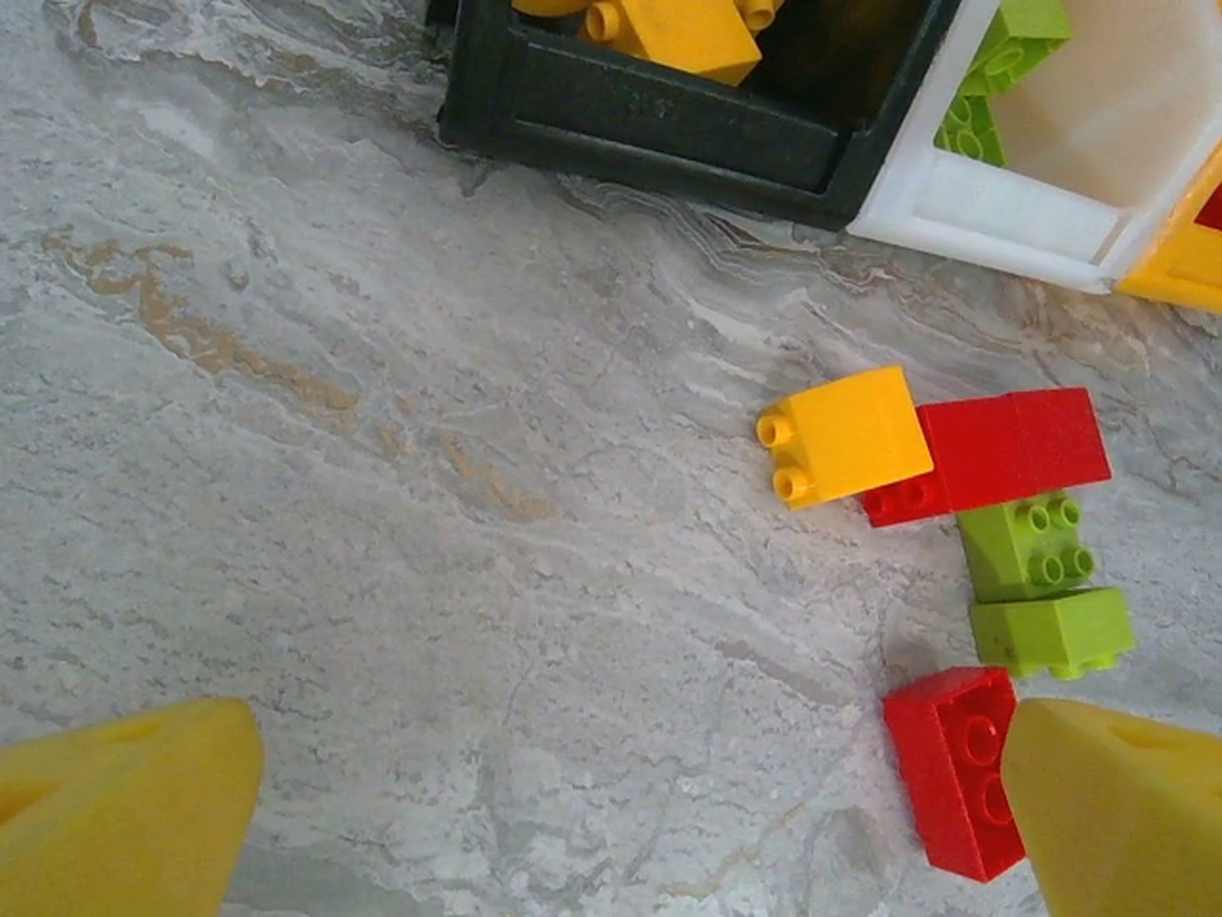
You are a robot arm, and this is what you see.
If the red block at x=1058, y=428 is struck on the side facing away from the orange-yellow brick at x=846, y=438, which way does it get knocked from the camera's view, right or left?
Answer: left
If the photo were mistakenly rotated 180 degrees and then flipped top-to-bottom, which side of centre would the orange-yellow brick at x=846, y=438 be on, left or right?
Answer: left
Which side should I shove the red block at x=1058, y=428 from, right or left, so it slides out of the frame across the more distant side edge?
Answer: right
